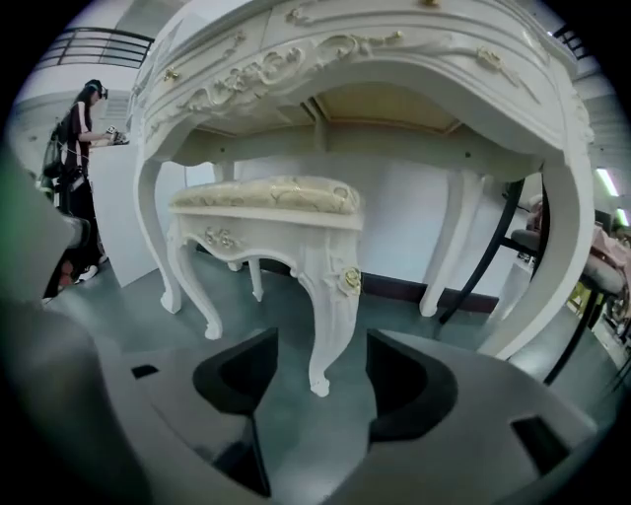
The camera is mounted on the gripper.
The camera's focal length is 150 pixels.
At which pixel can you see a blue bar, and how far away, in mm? I can't tell, because I don't see any blue bar.
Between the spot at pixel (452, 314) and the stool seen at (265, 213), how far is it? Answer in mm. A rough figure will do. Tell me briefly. Looks like 724 mm.
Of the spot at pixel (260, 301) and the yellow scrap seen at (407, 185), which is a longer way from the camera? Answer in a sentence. There isn't a yellow scrap in this view.
